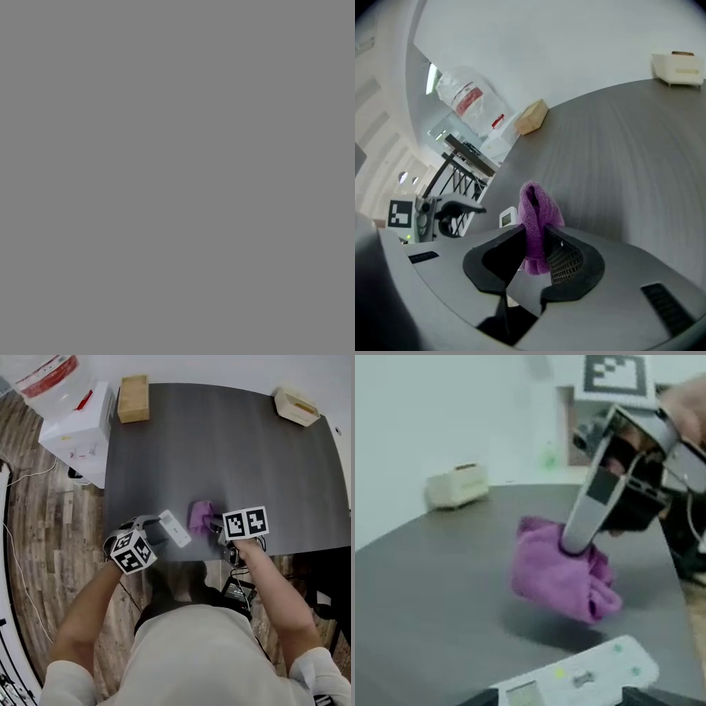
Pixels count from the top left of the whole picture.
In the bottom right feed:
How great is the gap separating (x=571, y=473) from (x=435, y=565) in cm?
115.4

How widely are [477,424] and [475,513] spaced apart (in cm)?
61.5

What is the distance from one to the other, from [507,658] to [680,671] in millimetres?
159

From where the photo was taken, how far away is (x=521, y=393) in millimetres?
1424

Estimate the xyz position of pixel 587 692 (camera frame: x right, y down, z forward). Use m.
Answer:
(0.038, 0.113, 0.118)

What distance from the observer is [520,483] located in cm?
112.5

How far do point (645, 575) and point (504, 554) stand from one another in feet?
0.775

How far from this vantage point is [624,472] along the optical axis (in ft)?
0.546

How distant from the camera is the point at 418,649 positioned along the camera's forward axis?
200 millimetres

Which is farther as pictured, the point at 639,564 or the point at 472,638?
the point at 639,564

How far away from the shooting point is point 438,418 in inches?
32.97

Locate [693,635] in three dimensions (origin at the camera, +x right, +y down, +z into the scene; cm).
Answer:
(16.2, 9.7, 15.7)

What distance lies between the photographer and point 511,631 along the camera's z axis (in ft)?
0.683

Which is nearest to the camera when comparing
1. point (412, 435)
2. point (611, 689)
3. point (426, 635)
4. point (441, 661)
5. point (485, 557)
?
point (611, 689)

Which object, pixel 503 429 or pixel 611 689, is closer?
pixel 611 689

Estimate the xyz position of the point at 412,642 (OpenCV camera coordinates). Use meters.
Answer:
(-0.140, 0.120, 0.211)

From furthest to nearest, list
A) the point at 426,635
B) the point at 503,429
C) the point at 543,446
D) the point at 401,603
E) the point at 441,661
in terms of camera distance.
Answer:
the point at 543,446 → the point at 503,429 → the point at 401,603 → the point at 426,635 → the point at 441,661

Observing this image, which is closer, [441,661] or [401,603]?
[441,661]

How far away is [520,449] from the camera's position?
1439 mm

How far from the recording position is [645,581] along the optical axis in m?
0.252

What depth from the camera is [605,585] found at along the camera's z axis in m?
0.189

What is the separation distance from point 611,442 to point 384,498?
71.9 cm

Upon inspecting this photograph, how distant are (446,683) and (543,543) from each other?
156 mm
